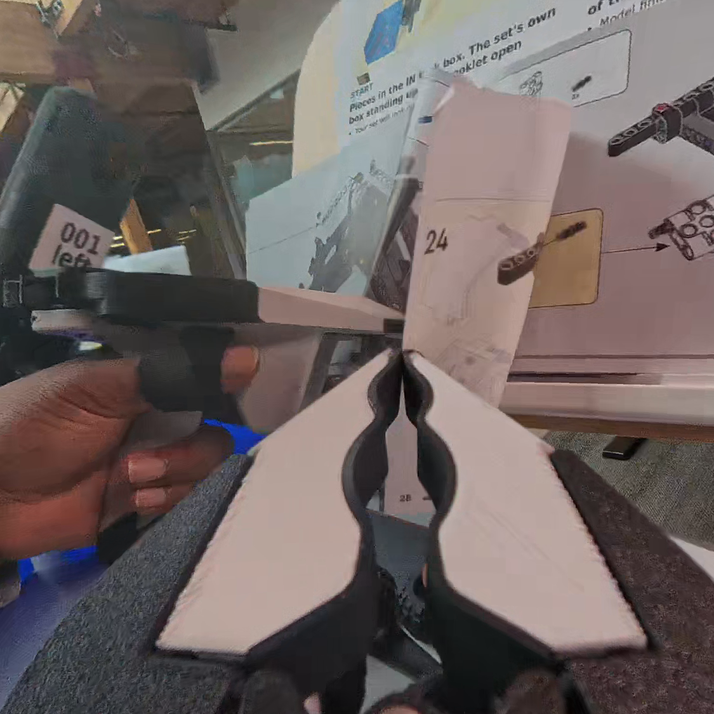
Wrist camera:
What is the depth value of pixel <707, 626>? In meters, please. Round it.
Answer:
about 0.06 m
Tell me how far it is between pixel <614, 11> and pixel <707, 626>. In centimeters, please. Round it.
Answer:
about 22 cm
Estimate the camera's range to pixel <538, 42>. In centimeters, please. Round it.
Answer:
about 22 cm
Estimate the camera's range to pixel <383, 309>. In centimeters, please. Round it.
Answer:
about 22 cm
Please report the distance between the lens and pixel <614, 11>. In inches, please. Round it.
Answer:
about 8 in
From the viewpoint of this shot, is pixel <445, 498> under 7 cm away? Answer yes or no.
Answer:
no
